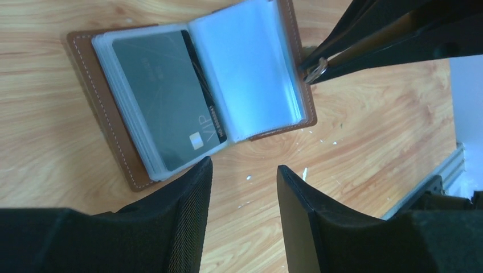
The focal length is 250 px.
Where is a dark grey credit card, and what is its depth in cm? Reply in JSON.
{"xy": [156, 56], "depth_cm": 15.4}
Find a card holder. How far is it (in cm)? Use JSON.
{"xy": [269, 110], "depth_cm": 17.2}
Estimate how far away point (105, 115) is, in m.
0.151
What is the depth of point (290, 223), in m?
0.104
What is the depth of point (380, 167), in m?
0.365
